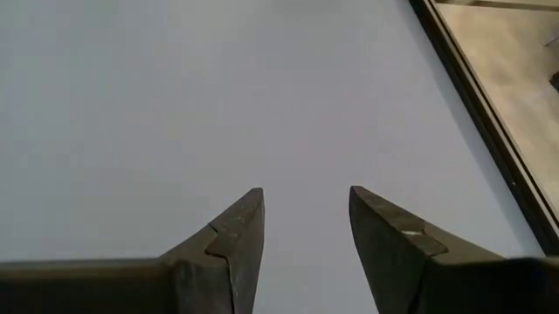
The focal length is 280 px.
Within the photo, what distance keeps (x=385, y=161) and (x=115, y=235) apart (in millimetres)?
230

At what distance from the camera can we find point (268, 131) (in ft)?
0.81

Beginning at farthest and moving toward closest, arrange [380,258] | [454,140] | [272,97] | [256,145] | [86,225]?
1. [454,140]
2. [272,97]
3. [256,145]
4. [86,225]
5. [380,258]

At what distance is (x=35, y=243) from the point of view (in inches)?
6.68

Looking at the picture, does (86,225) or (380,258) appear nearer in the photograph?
(380,258)

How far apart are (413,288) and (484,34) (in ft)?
9.04

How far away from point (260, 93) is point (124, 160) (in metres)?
0.13

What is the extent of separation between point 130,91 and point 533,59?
9.712 ft

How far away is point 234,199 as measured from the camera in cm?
21.5

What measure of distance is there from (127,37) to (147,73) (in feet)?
0.14

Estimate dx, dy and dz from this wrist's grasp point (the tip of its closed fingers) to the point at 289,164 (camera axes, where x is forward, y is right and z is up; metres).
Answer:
(0.131, -0.001, 0.011)

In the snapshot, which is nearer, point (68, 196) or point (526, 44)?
point (68, 196)

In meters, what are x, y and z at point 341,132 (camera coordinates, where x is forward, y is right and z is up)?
(0.269, 0.059, 0.022)

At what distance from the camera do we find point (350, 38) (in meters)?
0.33

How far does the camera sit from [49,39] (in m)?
0.22

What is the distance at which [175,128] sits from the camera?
22.4 cm

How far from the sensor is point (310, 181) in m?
0.24

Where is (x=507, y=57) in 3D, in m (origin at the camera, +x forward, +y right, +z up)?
(2.105, 1.719, 0.738)

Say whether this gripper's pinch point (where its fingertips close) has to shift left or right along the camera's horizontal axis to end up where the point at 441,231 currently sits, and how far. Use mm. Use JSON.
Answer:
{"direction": "right", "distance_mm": 29}

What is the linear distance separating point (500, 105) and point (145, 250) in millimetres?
2291

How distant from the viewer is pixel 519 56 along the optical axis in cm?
215.6

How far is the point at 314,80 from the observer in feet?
0.94

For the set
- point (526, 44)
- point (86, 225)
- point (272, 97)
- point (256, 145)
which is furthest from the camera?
point (526, 44)

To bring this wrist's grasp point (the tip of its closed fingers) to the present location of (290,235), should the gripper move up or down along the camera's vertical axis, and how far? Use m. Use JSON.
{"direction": "down", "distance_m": 0.043}

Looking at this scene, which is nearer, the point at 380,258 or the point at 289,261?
the point at 380,258

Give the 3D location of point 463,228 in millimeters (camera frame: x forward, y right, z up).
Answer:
(266, 175, -69)

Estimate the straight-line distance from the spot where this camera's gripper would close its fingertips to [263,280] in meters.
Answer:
0.11
